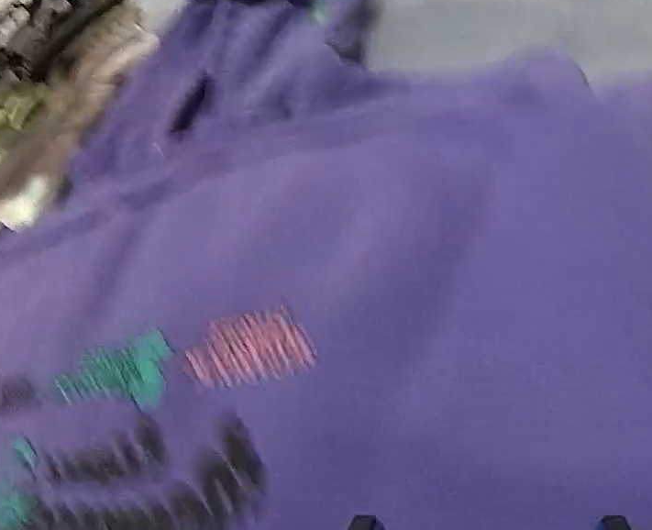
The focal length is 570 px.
Is it pixel (399, 317) or pixel (309, 28) that's farther from the camera? Tell me briefly.
=> When pixel (399, 317) and pixel (309, 28) are compared by camera distance, the farther is pixel (309, 28).
I'd like the distance from the camera to pixel (8, 348). Tell me briefly.
=> Relative to the camera, pixel (8, 348) sits at a depth of 268 mm.
How far does the camera sit from pixel (465, 390)? Tell me briefly.
=> The distance between the lens and pixel (465, 390) is 155 mm.
Which one is deeper in the image, pixel (147, 369) or pixel (36, 313)? Tell me briefly.
=> Ranking pixel (36, 313) and pixel (147, 369) by depth, the farther comes out as pixel (36, 313).
How far back from the lens is pixel (598, 42)? Tell me briefly.
=> The distance from the camera to pixel (598, 42) is 284 mm.
What is the distance between pixel (465, 390) and pixel (598, 42), measured point to point? Tell me briefly.
=> The vector from pixel (465, 390) to pixel (598, 42) has a length of 241 mm.
